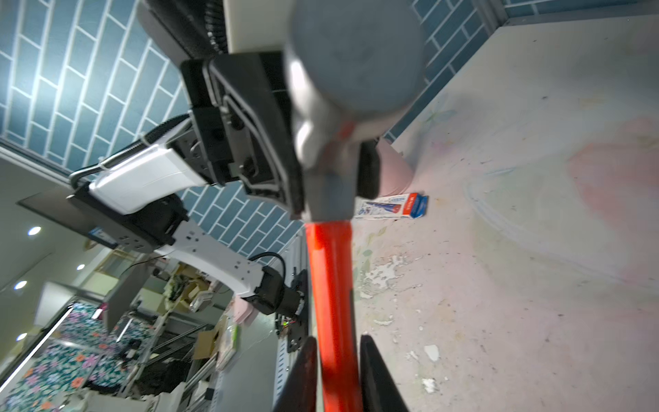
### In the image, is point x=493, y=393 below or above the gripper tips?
below

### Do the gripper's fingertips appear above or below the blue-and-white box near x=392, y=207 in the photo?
below

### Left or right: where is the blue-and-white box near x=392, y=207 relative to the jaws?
right

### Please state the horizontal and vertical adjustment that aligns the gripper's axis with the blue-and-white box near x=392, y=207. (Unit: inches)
4.8in right, then 4.7in down

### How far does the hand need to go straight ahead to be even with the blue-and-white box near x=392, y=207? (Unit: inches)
approx. 15.1in

